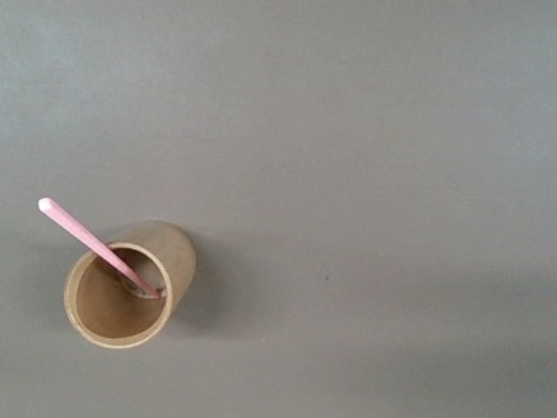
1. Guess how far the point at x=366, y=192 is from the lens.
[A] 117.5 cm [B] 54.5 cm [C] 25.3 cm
B
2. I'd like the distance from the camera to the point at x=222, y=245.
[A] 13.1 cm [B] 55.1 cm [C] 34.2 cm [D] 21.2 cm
B
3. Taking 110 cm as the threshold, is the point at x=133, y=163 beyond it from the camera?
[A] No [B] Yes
A
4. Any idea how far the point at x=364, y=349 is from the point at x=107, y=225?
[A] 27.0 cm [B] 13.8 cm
A
